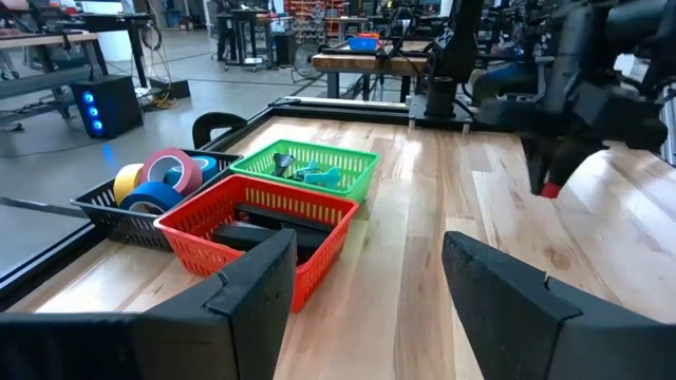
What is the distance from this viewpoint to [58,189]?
1.79 m

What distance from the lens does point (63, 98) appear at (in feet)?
8.49

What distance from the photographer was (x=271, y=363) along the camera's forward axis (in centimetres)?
8.3

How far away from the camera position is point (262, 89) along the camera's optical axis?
3110mm

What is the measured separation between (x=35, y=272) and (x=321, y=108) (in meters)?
0.59

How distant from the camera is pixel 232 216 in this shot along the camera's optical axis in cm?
38.0

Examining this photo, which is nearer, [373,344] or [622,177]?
[373,344]

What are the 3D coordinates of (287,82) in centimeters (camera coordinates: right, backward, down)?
(-52.2, -335.9, -108.6)

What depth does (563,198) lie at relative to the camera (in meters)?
0.44

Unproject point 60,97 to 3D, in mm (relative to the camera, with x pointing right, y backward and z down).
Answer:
(-2139, -2581, -730)

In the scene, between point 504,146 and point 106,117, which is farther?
point 106,117

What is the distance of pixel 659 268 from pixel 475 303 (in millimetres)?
362

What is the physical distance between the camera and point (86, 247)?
352mm

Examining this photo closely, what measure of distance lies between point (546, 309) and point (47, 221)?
2.05 m

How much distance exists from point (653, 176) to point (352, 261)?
18.86 inches

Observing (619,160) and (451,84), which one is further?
(451,84)

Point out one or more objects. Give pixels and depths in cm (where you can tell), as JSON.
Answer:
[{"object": "black stapler", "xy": [296, 224]}, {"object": "tape rolls", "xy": [158, 176], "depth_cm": 37.6}]

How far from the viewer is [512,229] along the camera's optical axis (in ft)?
1.25
